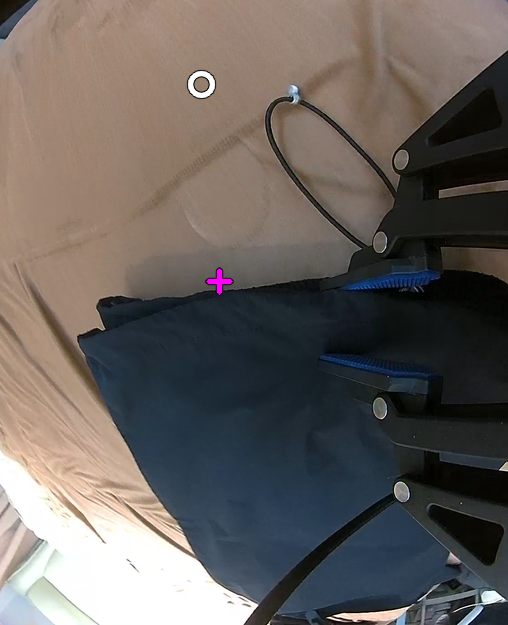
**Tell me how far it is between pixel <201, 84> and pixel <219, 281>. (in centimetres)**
About 9.9 cm.

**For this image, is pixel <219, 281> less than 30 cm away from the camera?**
Yes.

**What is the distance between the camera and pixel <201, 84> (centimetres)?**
About 10.1 cm.

